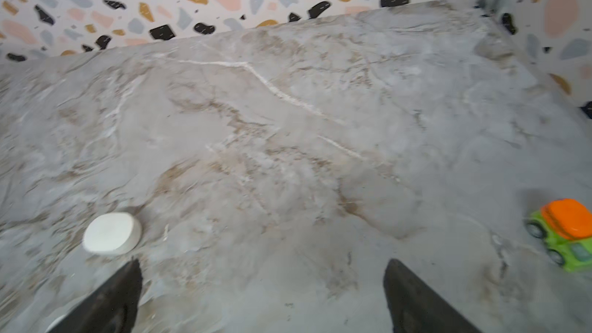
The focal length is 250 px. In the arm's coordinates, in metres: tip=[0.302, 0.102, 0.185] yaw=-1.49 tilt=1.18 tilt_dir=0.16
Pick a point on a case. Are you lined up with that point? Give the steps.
Case: pixel (112, 233)
Spot straight below the gripper: (294, 321)
Gap right in the image: about -0.192 m
Gap up in the image: about 0.077 m
Image right, in the arm's axes = (cos(yaw), sin(yaw)) = (cos(-1.49), sin(-1.49)) = (0.081, -0.997)
Image up, in the arm's axes = (-sin(yaw), cos(yaw)) = (0.997, 0.081)
Move = gap right * image right + gap up * image up = -0.192 * (0.081, -0.997) + 0.077 * (0.997, 0.081) = (0.061, 0.198) m
Goal = tip + move = (0.302, 0.102) + (0.061, 0.198) = (0.363, 0.300) m
Length of the move = sqrt(0.061^2 + 0.198^2) = 0.207 m
Lined up (within 0.02 m)? 0.207 >= 0.02, so no
